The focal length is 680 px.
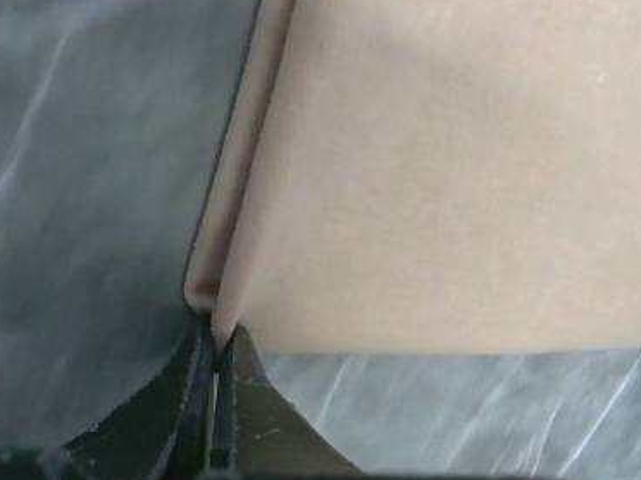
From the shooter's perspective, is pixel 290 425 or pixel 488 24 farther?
pixel 488 24

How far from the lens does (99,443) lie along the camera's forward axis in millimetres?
79

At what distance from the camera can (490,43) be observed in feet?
0.52

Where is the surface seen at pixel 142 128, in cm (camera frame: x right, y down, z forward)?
(-3.4, -2.1, 12.5)

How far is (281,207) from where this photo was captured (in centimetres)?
14.4

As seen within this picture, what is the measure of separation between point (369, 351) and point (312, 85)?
0.07 m

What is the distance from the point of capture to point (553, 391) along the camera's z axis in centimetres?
25.6

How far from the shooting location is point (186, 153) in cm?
13.2

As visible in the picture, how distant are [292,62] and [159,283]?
5.2cm

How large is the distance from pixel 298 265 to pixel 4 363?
6.6 cm

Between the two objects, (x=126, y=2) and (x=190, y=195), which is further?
(x=190, y=195)

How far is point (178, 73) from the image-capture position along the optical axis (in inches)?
4.93

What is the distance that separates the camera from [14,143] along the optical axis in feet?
0.37

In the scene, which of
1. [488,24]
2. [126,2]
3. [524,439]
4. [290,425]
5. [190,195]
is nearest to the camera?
[290,425]

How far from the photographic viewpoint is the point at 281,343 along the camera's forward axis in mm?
160

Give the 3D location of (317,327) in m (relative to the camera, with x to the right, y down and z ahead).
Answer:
(-0.001, 0.021, 0.164)

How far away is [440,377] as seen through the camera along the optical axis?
0.691ft

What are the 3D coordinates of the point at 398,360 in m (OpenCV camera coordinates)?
(0.022, 0.035, 0.195)

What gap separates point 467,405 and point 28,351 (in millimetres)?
148

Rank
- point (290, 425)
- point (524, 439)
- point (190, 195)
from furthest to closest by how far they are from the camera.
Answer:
1. point (524, 439)
2. point (190, 195)
3. point (290, 425)

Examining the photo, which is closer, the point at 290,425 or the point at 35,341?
the point at 290,425

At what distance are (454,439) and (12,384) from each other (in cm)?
15.1

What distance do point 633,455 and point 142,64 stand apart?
0.989ft
